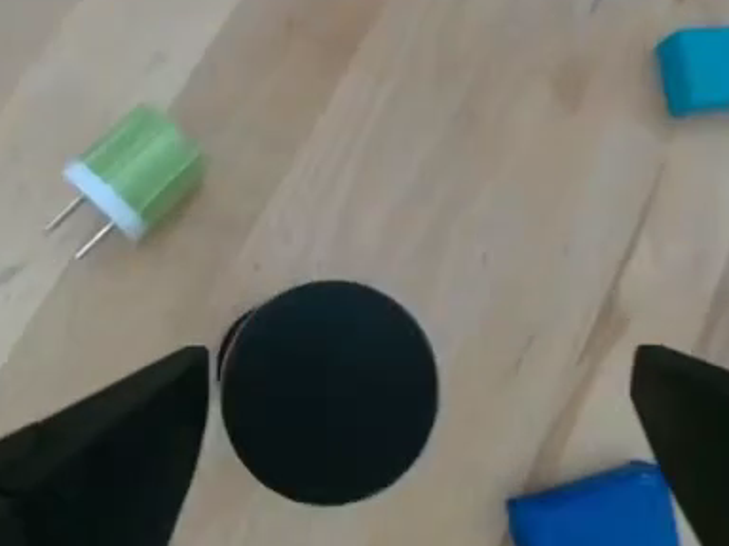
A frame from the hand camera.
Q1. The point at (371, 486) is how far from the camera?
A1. Maybe 12 cm.

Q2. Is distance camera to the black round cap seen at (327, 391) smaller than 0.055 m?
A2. nope

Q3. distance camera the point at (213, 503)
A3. It's 21 cm away.

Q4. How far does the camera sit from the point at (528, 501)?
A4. Approximately 23 cm.

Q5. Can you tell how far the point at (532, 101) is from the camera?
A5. The camera is 25 cm from the point at (532, 101).

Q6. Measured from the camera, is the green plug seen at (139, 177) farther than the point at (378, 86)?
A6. nope

